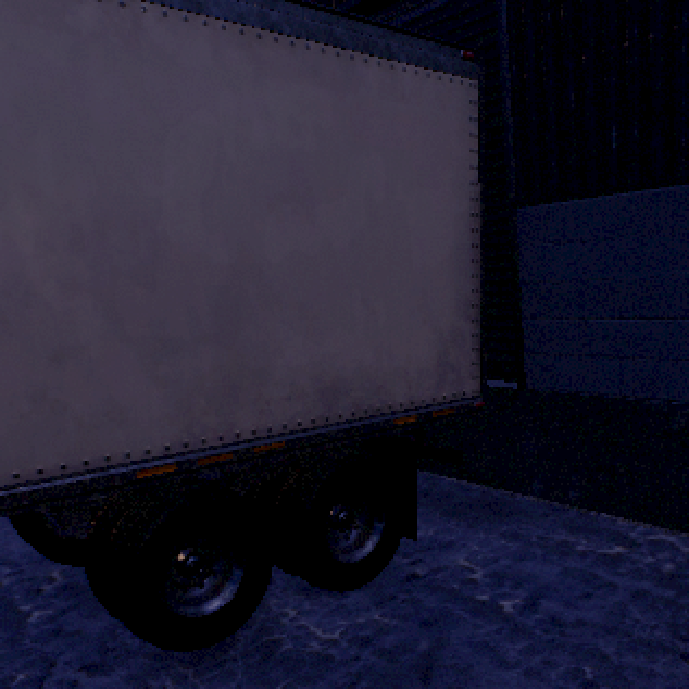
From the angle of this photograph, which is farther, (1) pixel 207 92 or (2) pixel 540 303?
(2) pixel 540 303

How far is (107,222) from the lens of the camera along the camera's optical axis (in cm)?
398

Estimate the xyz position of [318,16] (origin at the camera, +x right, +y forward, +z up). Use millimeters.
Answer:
(-153, 4872, 2065)

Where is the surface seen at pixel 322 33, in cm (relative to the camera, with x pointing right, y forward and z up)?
(-12, 483, 195)

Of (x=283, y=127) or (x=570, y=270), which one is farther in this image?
(x=570, y=270)

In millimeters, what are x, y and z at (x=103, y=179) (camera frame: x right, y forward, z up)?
(-1285, 3970, 850)

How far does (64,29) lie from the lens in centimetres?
386

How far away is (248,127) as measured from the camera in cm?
452

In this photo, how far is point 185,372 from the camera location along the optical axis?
4.26m

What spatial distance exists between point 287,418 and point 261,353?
0.48 meters

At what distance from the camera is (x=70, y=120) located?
387cm

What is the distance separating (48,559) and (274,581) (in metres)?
2.32

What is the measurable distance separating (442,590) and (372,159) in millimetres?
3179

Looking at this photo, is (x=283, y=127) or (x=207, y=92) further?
(x=283, y=127)

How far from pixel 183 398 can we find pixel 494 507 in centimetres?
383

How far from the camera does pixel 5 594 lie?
558cm

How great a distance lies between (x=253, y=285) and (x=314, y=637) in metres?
2.36

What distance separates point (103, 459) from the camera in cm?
395

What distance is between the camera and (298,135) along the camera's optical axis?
4747mm

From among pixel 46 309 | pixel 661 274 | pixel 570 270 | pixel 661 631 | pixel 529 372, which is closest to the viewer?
pixel 46 309

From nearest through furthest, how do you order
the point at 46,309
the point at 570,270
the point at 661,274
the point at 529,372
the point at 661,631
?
the point at 46,309 → the point at 661,631 → the point at 661,274 → the point at 570,270 → the point at 529,372

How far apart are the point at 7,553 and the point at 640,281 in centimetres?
607

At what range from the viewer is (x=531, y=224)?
5729 mm
